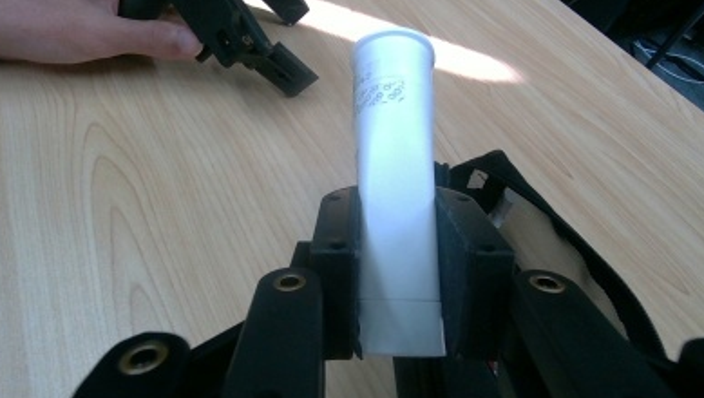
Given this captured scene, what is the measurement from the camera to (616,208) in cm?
27.1

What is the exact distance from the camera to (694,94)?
4.755 feet

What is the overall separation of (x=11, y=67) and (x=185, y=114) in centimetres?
12.0

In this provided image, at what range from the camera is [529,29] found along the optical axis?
1.281 feet

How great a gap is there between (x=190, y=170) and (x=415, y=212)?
17.9 centimetres

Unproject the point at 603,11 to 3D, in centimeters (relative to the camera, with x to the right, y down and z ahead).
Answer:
(82.2, -61.2, 127.3)

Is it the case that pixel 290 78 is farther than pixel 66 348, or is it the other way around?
pixel 290 78

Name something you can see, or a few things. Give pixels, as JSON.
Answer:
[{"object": "black pouch", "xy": [552, 232]}]

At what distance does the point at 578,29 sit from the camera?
40.5 centimetres

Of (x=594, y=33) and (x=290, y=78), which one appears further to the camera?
(x=594, y=33)

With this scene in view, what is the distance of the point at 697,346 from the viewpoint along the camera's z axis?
0.196 ft

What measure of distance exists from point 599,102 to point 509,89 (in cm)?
8.4

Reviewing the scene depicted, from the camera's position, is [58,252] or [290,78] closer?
[58,252]

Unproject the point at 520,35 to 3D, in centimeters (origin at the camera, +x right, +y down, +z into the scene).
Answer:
(16.4, -16.0, 38.2)

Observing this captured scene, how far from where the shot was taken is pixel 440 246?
0.094 metres

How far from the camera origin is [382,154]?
107mm

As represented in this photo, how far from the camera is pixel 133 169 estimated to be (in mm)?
231

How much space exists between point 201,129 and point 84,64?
0.103 metres
